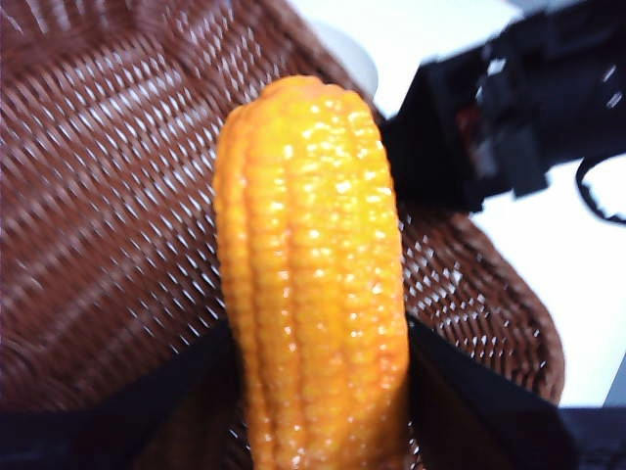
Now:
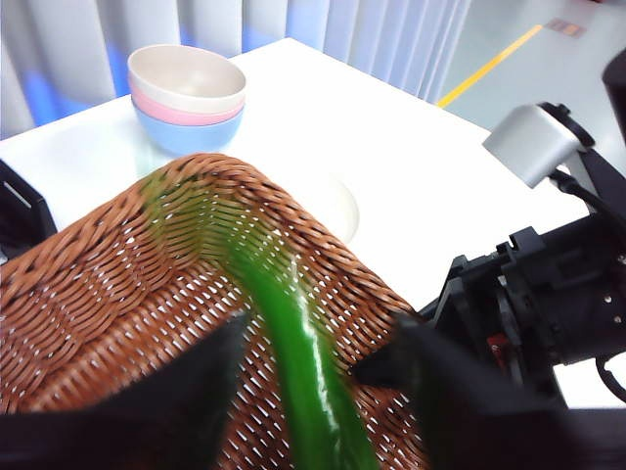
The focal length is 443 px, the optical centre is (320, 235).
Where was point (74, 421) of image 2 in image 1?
on the gripper
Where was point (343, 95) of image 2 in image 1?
out of view
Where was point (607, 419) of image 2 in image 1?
on the gripper
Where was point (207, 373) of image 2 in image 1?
on the gripper
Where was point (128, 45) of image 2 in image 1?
out of view
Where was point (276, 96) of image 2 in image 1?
out of view
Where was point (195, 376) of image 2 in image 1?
on the gripper
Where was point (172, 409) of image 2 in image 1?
on the gripper
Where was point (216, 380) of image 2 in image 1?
on the gripper
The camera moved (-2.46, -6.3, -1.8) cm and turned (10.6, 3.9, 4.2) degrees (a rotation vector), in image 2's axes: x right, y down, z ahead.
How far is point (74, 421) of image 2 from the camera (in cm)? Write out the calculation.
In image 1: it moves with the camera, so can't triangulate
Depth by eye: about 5.7 cm
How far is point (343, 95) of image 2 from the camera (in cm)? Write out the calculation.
In image 1: out of view, so can't triangulate
Depth by eye: about 79.9 cm
